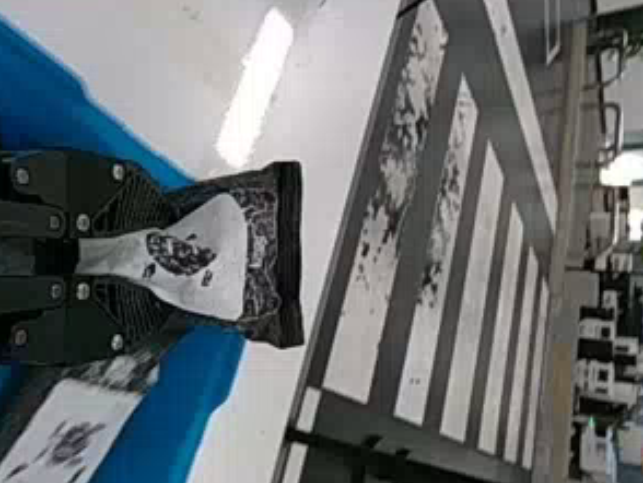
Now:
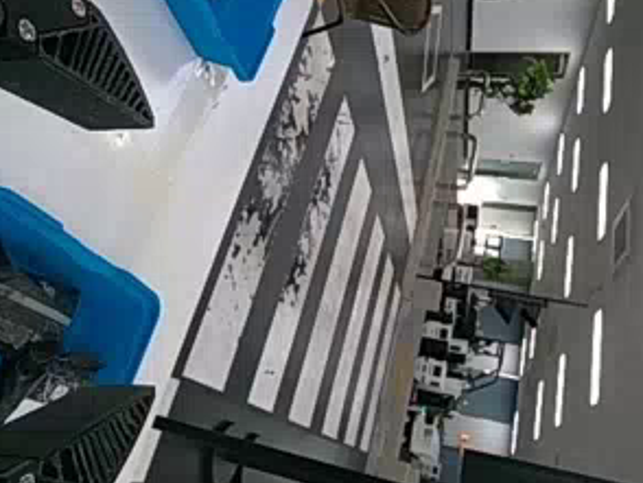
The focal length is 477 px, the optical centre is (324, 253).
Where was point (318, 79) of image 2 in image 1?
[431, 58]
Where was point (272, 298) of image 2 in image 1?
[409, 299]
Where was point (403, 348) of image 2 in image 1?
[559, 351]
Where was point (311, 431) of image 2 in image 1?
[466, 446]
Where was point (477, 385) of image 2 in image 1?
out of view
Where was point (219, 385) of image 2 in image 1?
[362, 396]
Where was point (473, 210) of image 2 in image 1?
[624, 191]
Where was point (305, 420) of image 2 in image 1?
[458, 434]
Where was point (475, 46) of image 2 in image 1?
[603, 6]
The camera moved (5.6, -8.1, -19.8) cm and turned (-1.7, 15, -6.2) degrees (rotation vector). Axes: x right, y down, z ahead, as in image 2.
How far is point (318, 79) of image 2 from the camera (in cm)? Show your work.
In image 1: (431, 58)
Lens distortion: small
With the camera's turn undone = (431, 58) rotated by (1.7, -15, 6.2) degrees = (326, 53)
Parallax in y = 53 − 79 = -26 px
Pixels from centre = 53 − 253 = -200 px
Depth = (focal length × move down − pixels from centre × move ahead) ÷ parallax = (477 × (-8.1) − (-200) × (-19.8)) ÷ (-26) = (-3863.7 − 3960) ÷ (-26) = -7823.7 ÷ (-26) = 300.9 cm
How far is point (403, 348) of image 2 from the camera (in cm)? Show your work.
In image 1: (559, 351)
Lens distortion: small
With the camera's turn undone = (559, 351) rotated by (1.7, -15, 6.2) degrees = (408, 345)
Parallax in x = 408 − 403 = 5 px, too small to triangulate
Estimated depth ≈ 749.8 cm
